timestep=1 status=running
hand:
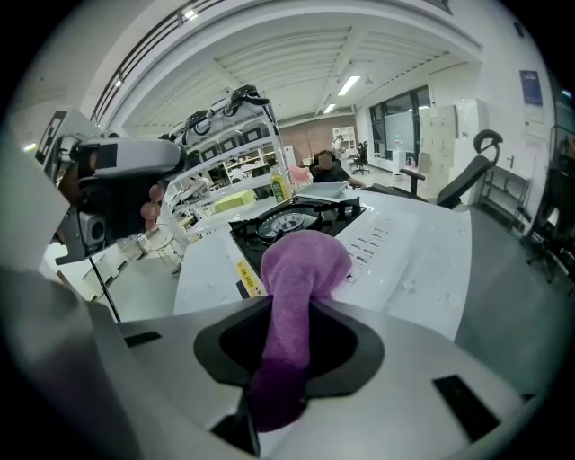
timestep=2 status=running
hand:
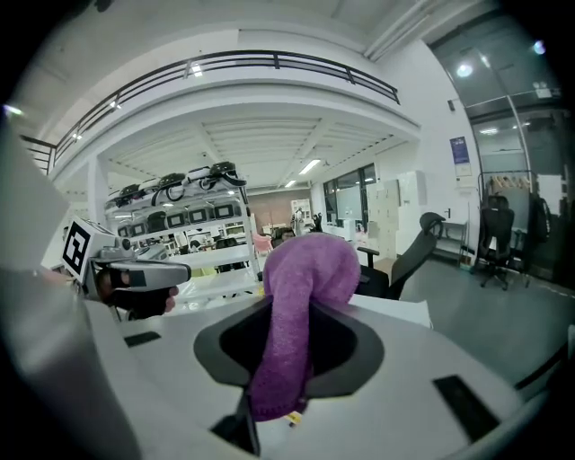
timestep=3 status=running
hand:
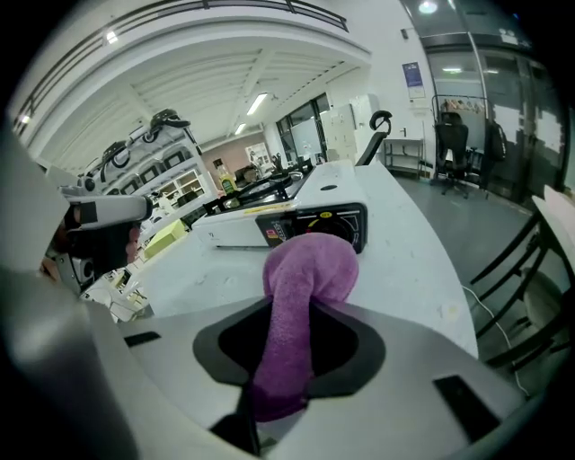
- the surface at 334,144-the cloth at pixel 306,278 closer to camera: cloth at pixel 306,278
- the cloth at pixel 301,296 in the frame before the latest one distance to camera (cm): 8.6
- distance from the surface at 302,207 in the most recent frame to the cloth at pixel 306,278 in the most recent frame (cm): 8.6
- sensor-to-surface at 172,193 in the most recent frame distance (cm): 470.6
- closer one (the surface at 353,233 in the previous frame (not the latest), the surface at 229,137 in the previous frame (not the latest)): surface at 229,137 in the previous frame (not the latest)
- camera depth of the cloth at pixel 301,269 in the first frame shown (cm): 9.6
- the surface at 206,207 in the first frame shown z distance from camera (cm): 295.0
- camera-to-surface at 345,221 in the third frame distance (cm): 14.2
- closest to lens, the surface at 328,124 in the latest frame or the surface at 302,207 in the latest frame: surface at 302,207 in the latest frame
